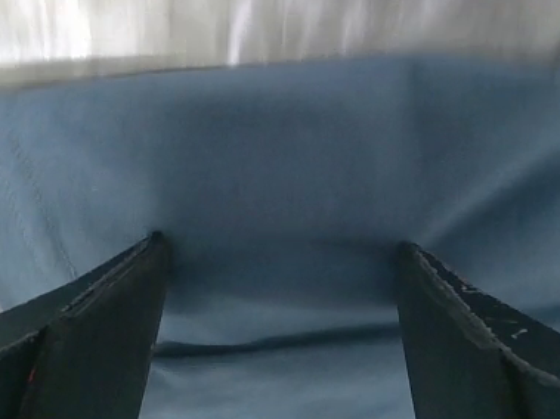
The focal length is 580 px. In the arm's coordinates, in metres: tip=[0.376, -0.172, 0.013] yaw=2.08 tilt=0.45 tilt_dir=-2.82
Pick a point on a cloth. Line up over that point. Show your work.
Cloth: pixel (275, 152)
Where the gripper would land: (279, 251)
Offset right in the picture ≈ -0.001 m
Offset up in the picture ≈ 0.028 m
Picture right, in the arm's axes = (cos(yaw), sin(yaw)) = (cos(2.08), sin(2.08)) = (-0.487, 0.873)
Picture up, in the arm's axes = (-sin(yaw), cos(yaw)) = (-0.873, -0.487)
Move = offset right · picture right + offset up · picture up = -0.001 · (-0.487, 0.873) + 0.028 · (-0.873, -0.487) = (-0.024, -0.015) m
Target = tip + move = (0.376, -0.172) + (-0.024, -0.015) = (0.352, -0.187) m
Length of the move = √((-0.024)² + (-0.015)²) = 0.028 m
Lined up to begin with (within 0.02 m)? 0.028 ≥ 0.02, so no
